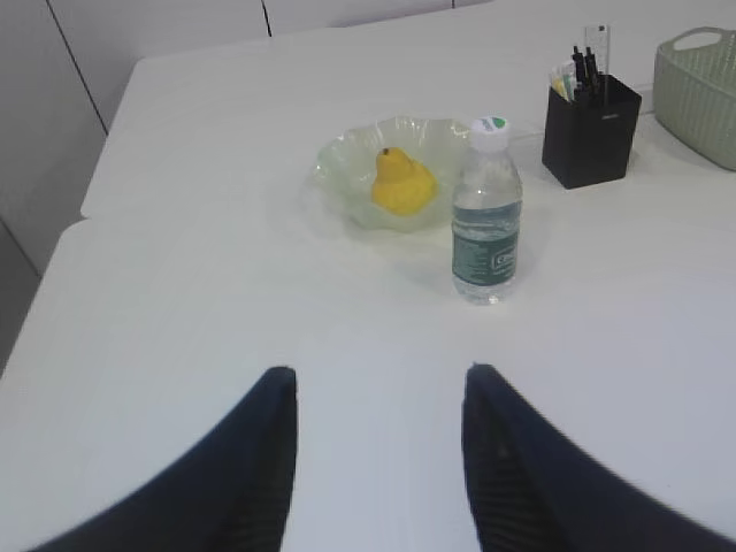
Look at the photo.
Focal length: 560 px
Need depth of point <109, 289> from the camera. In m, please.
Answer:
Looks like 0.622 m.
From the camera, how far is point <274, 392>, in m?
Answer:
Approximately 0.103 m.
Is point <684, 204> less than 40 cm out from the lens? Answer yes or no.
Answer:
no
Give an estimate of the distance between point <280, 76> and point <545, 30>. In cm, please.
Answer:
roughly 49.9 cm
